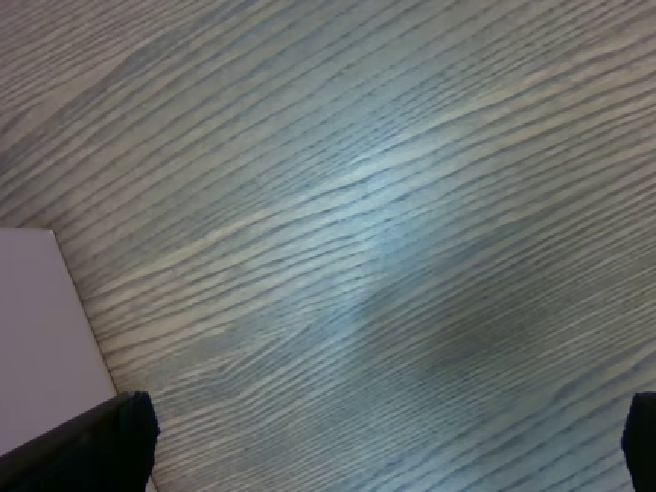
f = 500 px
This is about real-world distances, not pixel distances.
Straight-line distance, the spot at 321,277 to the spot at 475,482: fifteen centimetres.
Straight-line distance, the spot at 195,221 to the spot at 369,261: eleven centimetres.
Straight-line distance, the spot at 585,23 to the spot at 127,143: twenty-eight centimetres.
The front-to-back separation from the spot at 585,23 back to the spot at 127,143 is five centimetres.
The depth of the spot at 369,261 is twenty-eight centimetres.
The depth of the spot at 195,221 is thirty centimetres.
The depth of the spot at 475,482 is twenty-seven centimetres.
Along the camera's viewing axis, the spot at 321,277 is twenty-nine centimetres out.
